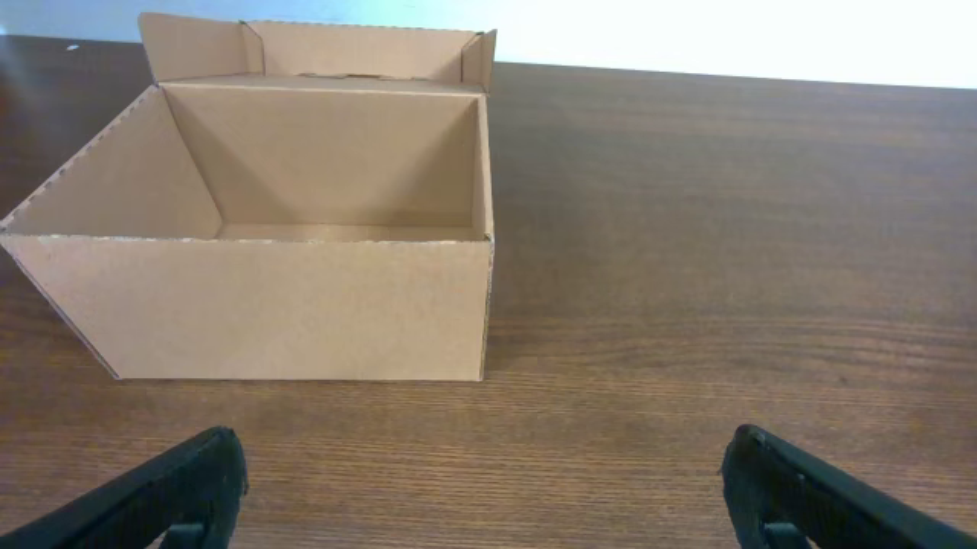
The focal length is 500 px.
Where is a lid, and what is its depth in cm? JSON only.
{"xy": [199, 48], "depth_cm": 33.9}
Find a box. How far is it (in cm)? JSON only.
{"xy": [252, 243], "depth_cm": 19.3}
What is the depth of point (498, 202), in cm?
38.6
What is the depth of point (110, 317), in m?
0.22
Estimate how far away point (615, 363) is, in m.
0.28
